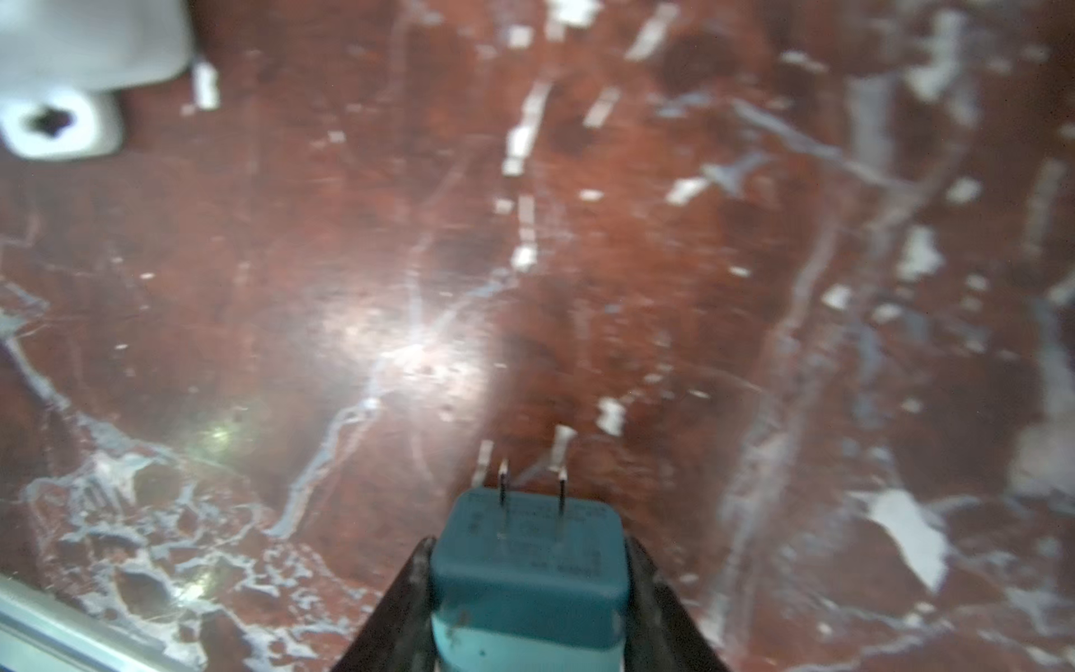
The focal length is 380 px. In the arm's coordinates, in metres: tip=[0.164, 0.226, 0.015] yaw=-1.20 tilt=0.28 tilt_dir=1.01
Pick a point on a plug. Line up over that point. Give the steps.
Plug: pixel (524, 581)
Where the gripper would land: (518, 555)
Error right in the image ≈ 0.004 m
Error up in the image ≈ 0.011 m (as if seen from straight overhead; perspective puts the point's pixel below the landing spot)
Image right, in the arm's axes = (cos(yaw), sin(yaw)) = (cos(-1.20), sin(-1.20)) = (0.362, -0.932)
Image up, in the arm's axes = (-sin(yaw), cos(yaw)) = (0.932, 0.362)
Move = error right × image right + error up × image up = 0.004 × (0.362, -0.932) + 0.011 × (0.932, 0.362) = (0.012, 0.000) m
New position = tip + move = (0.164, 0.226) + (0.012, 0.000) = (0.176, 0.226) m
Length of the move = √(0.012² + 0.000²) = 0.012 m
Already lined up (within 0.02 m)? 0.012 < 0.02, so yes
